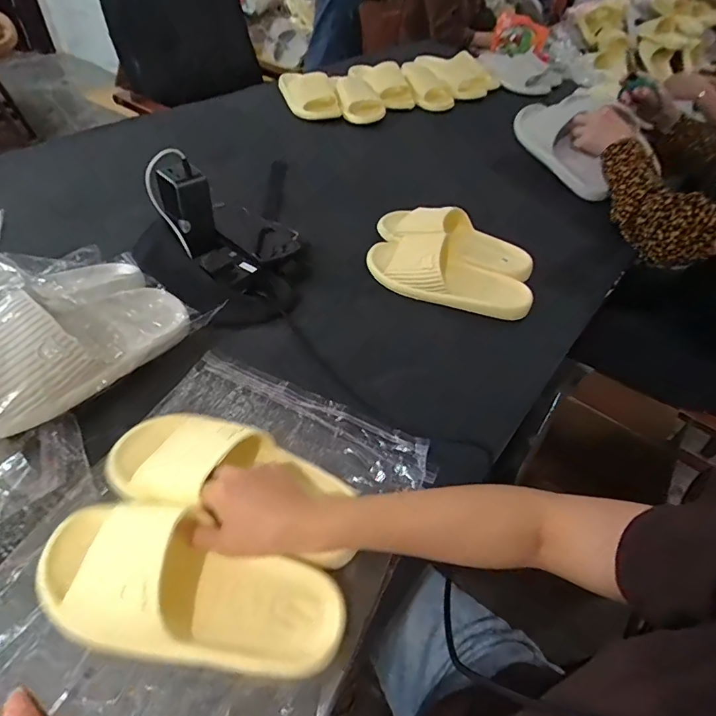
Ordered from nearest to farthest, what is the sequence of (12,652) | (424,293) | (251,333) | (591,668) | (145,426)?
(591,668), (12,652), (145,426), (251,333), (424,293)

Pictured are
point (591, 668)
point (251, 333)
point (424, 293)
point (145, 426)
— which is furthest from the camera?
point (424, 293)

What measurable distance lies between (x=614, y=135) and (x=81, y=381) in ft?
3.496

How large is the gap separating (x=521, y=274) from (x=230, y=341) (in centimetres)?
44.3

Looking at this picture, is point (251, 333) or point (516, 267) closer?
point (251, 333)

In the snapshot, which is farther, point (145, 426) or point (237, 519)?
point (145, 426)

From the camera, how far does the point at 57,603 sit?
0.361m

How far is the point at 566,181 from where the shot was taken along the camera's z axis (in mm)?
958

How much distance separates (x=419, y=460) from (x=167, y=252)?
42.8 centimetres

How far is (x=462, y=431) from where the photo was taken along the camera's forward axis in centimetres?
53.9

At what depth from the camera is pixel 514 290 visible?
0.684 m

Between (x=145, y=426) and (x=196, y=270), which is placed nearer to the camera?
(x=145, y=426)

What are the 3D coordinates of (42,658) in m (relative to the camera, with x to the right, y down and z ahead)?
(-0.242, 0.231, 0.356)

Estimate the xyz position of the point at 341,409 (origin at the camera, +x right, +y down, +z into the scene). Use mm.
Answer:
(-19, 58, 521)

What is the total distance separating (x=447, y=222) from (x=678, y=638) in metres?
0.600

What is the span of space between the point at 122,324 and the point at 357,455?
0.968ft

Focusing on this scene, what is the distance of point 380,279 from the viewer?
27.27 inches

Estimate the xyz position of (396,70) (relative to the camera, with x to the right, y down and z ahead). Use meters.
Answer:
(0.102, -0.759, 1.224)

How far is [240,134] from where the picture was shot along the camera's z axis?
105.4 centimetres

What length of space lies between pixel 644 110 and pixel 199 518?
1356 millimetres

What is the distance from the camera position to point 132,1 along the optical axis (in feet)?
4.602

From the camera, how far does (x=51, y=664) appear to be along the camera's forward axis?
35.4 cm

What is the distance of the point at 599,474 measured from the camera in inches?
50.52
